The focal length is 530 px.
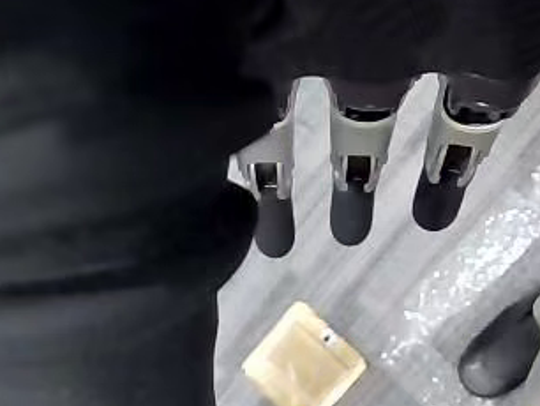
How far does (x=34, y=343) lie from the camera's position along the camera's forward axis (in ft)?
0.177

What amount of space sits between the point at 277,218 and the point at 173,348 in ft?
0.359

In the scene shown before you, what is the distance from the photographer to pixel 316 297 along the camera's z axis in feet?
1.952

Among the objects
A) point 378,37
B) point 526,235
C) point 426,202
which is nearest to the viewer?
point 378,37

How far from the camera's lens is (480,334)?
50.4cm

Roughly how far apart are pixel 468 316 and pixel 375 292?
10.4cm

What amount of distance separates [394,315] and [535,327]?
0.150 metres

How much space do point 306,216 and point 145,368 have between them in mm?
560

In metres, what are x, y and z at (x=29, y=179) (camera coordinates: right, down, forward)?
(-0.019, -0.002, 0.047)

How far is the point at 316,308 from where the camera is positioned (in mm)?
592

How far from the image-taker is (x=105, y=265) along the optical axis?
0.177 feet

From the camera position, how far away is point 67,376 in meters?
0.057

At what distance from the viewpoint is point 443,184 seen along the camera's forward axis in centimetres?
16.5

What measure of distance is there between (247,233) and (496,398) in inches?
21.15

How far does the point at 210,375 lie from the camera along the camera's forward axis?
73 millimetres

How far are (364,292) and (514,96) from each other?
1.584ft

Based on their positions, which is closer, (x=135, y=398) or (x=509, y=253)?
(x=135, y=398)

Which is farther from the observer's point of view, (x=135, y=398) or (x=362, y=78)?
(x=362, y=78)

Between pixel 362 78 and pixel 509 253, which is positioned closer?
pixel 362 78

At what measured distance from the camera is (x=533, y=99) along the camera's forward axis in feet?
1.818

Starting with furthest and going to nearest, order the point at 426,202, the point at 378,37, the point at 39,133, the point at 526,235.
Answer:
1. the point at 526,235
2. the point at 426,202
3. the point at 378,37
4. the point at 39,133

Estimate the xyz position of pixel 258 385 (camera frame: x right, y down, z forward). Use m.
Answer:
(-0.015, 0.210, 0.598)

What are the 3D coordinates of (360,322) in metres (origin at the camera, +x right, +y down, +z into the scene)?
(0.099, 0.130, 0.572)
